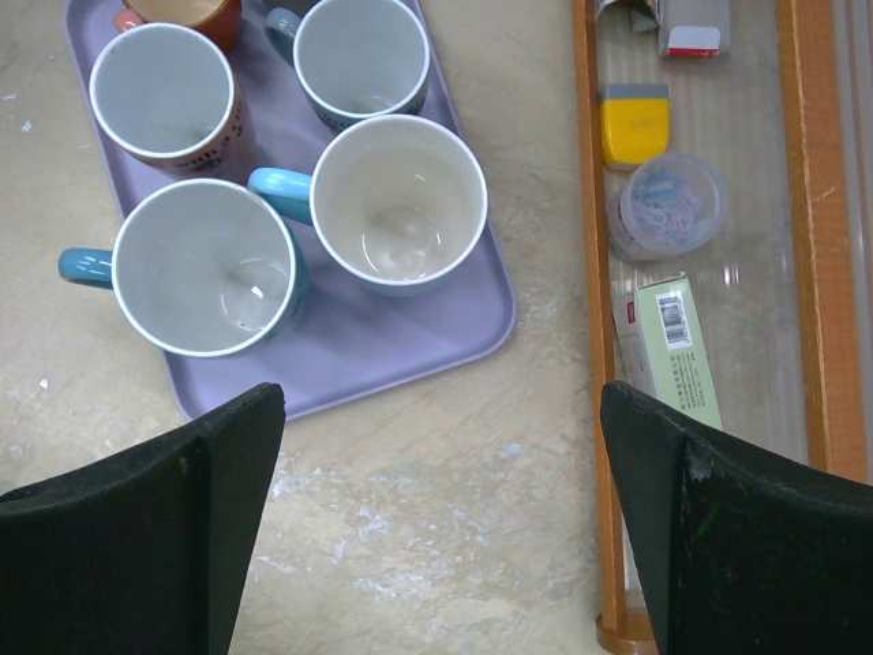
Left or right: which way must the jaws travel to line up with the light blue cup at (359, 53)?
The light blue cup at (359, 53)? left.
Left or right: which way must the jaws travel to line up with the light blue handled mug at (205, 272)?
The light blue handled mug at (205, 272)? left.
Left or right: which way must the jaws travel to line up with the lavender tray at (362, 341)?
The lavender tray at (362, 341)? left.
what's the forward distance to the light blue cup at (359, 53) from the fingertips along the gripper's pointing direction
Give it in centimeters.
I'd say 23.1 centimeters.
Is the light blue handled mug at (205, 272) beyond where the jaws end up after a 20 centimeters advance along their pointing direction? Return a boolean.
False
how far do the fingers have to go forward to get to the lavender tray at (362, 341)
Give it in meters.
Approx. 0.132 meters.
